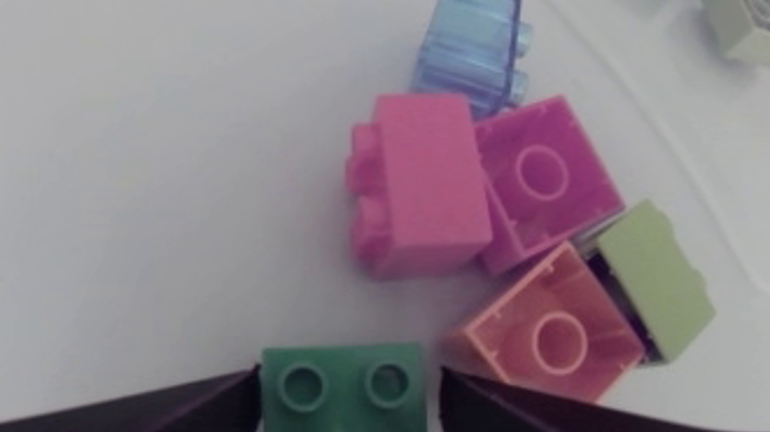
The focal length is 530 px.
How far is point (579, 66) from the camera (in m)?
0.149
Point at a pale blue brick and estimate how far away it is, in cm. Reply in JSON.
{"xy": [470, 38], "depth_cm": 11.3}
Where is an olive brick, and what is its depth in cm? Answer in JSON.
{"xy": [659, 276], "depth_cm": 10.0}
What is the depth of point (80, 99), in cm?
13.0
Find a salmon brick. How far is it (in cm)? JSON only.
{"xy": [547, 328], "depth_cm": 10.7}
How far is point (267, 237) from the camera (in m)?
0.125
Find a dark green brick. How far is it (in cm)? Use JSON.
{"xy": [344, 426], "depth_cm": 9.6}
